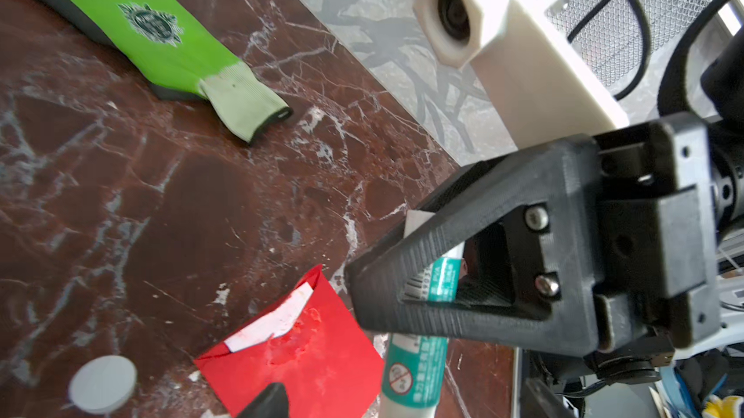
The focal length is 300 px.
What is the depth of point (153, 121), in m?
0.244
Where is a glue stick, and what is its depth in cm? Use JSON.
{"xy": [411, 377], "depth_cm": 10.3}
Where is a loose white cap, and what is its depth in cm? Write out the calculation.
Location: (103, 384)
Opposite edges: (84, 364), (123, 403)
Size in pixels = √((123 - 84)² + (403 - 364)²) = 55 px
Actual size ≈ 2.6 cm
Distance from the camera = focal length × actual size / size in pixels = 300 × 2.6 / 55 = 14.2 cm
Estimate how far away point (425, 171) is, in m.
0.462
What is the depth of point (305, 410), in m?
0.213
